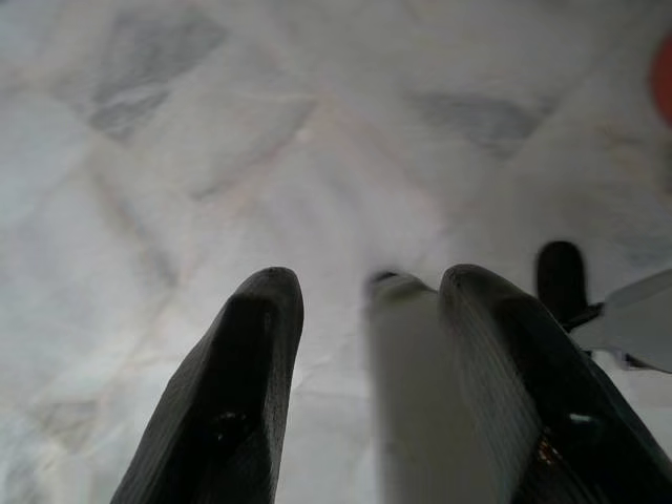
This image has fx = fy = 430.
Prompt: Tell me how far into the scene the surface at x=366, y=213 sits, measured from the camera. I need it in meters. Leave out the unit.
Response: 0.650

Prompt: how far away is the surface at x=360, y=134 from the camera in this shot
I need it in meters. Leave out the unit.
Response: 0.650

Prompt: If I'm looking through this camera, how far away is the surface at x=67, y=473, in meters? Leave out the unit.
Response: 0.700

Prompt: Distance between the surface at x=152, y=193 and the surface at x=96, y=398 please
I need it in meters. Leave out the unit.
Response: 0.346

Prompt: Need depth of the surface at x=96, y=398 from the camera. I need it in meters. Leave out the unit.
Response: 0.692

Prompt: Tell me if the surface at x=200, y=302 is nearer to the camera than 0.35 m. Write 1 for yes and 0 for no.
Response: 0

Prompt: If you stretched a string from the surface at x=360, y=134 straight to the surface at x=247, y=134, how long would it be, in meters? Leave out the unit.
Response: 0.175

